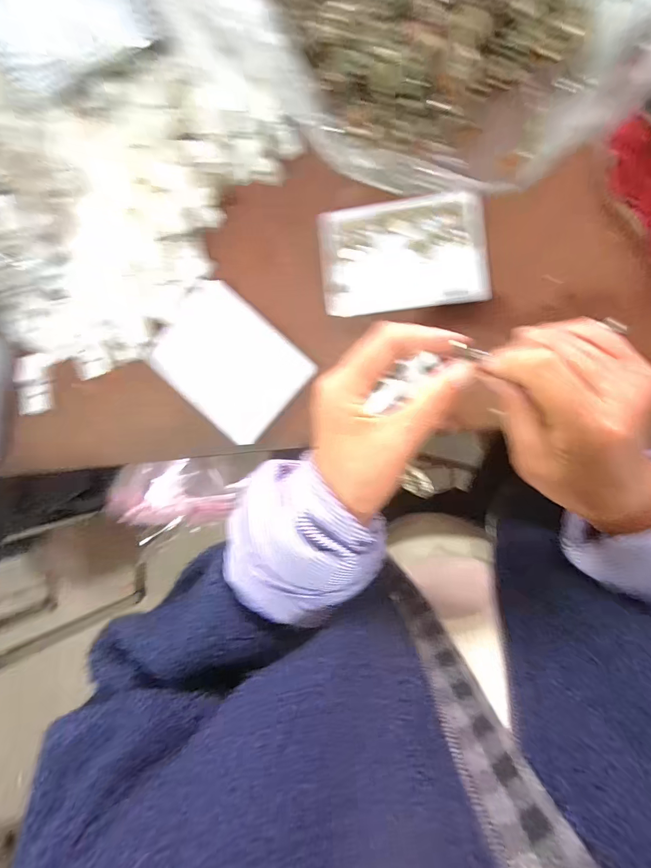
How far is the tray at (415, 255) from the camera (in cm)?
35.1
